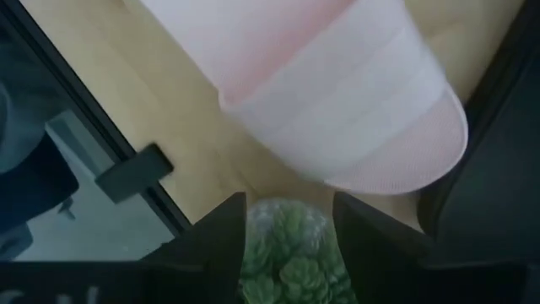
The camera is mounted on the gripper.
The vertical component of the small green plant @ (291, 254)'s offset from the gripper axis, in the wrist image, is 5.0 centimetres down.
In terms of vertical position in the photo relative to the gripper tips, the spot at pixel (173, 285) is further down.
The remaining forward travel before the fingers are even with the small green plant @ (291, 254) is 2.7 centimetres.
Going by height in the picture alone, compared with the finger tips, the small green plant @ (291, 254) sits lower.
